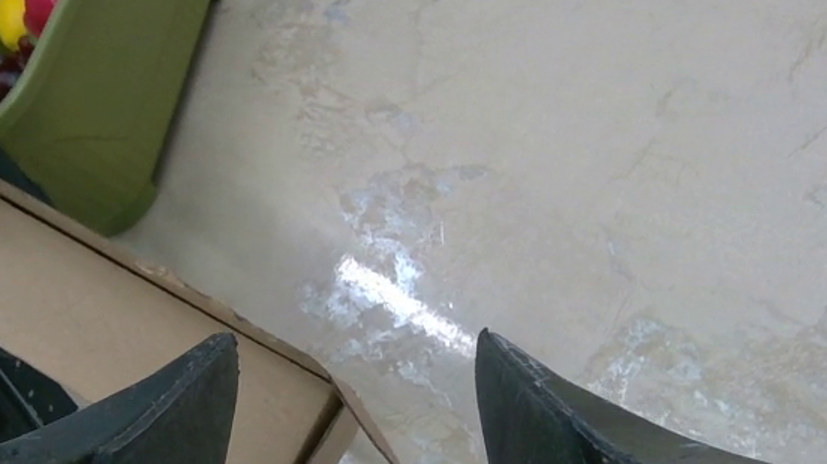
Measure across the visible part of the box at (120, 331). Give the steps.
Actual size ≈ 5.4 cm
Opposite edges: (80, 398), (158, 270)
Apparent size = √((158 − 80)² + (398 − 270)²) = 150 px
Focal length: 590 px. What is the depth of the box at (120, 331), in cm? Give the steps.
Depth = focal length × actual size / apparent size = 590 × 5.4 / 150 = 21.2 cm
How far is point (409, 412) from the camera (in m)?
0.384
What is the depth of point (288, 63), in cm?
55.4
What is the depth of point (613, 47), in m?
0.439
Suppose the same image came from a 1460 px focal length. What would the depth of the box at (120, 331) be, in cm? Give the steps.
Depth = focal length × actual size / apparent size = 1460 × 5.4 / 150 = 52.6 cm
